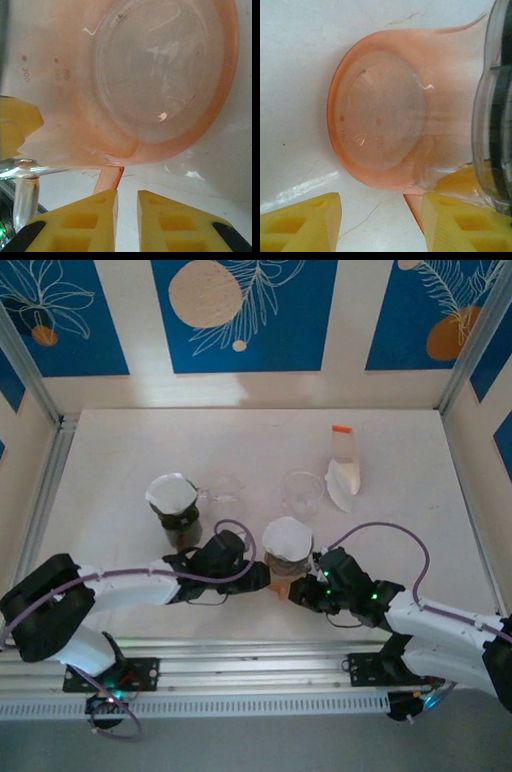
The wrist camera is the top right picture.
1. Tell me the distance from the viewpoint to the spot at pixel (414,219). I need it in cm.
19.0 cm.
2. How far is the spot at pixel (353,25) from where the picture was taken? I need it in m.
0.129 m.
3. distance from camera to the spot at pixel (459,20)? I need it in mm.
208 mm.
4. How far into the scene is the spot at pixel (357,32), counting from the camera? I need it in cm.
13.2 cm.
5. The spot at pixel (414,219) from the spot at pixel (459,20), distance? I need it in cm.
19.9 cm.
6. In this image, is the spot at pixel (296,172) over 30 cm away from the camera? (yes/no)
No.
